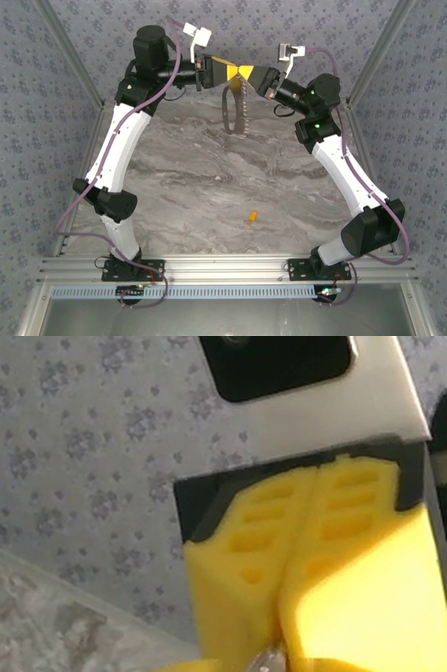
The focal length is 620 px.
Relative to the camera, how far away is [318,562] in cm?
10.7

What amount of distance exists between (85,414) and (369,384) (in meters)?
0.627

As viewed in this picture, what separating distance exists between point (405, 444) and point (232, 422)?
0.580 m

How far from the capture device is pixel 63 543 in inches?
33.81

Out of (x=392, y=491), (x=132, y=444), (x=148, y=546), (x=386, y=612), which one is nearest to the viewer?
(x=386, y=612)

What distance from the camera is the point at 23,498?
2.744ft

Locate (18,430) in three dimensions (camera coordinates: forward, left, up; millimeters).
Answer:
(786, 257, 93)

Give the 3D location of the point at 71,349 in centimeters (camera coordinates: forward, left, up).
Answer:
(71.9, 17.6, 18.0)

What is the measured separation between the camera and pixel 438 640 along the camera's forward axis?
11.2 centimetres

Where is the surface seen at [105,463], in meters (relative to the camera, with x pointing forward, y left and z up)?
(0.786, 0.147, 0.052)

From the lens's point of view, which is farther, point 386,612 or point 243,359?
point 243,359

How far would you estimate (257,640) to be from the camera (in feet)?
0.335

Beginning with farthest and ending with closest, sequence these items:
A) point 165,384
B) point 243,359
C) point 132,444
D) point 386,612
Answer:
point 132,444, point 165,384, point 243,359, point 386,612

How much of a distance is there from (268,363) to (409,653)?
0.096m

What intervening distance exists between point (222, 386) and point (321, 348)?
0.100ft

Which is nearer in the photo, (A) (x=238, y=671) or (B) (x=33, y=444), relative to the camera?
(A) (x=238, y=671)

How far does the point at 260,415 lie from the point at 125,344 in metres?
0.557

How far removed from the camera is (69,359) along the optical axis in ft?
2.382

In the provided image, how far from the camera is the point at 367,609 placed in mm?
105

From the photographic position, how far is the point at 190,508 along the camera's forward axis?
0.184m

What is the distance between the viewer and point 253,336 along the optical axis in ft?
0.568

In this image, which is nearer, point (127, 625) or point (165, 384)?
point (165, 384)

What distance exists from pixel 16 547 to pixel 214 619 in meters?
0.813
